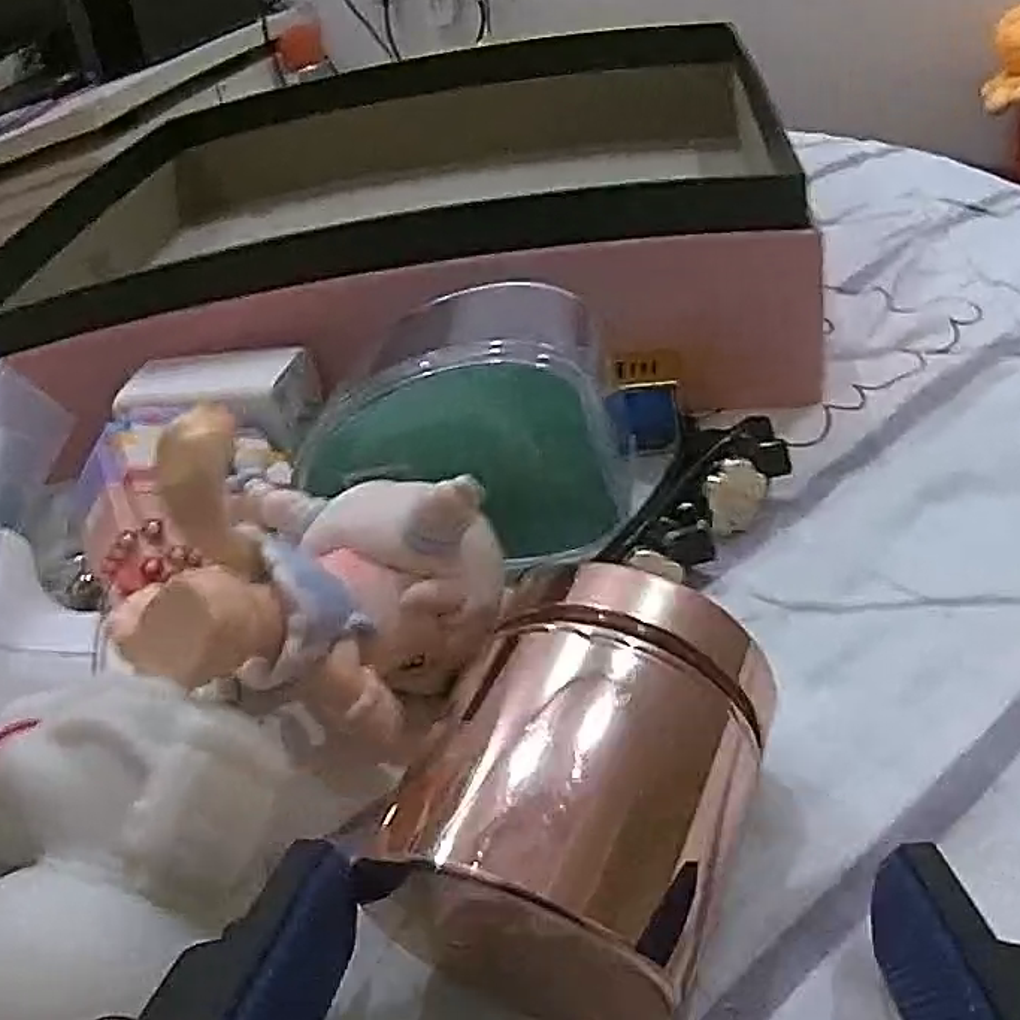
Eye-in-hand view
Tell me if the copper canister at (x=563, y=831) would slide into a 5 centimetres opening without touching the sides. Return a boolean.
True

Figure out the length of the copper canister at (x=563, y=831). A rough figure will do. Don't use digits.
Six centimetres

